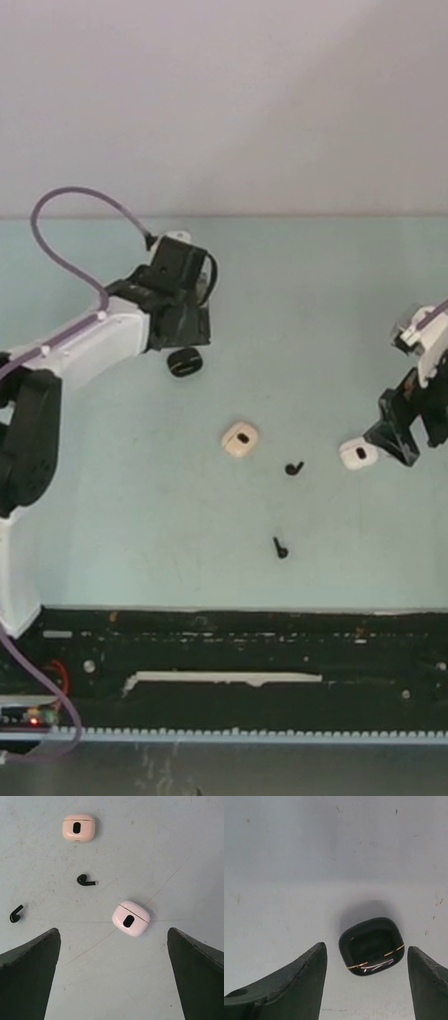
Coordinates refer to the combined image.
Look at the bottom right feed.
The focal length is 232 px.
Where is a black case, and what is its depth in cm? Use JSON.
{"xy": [372, 946], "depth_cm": 19.0}
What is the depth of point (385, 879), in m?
0.20
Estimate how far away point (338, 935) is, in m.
0.21
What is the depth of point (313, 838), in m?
0.20
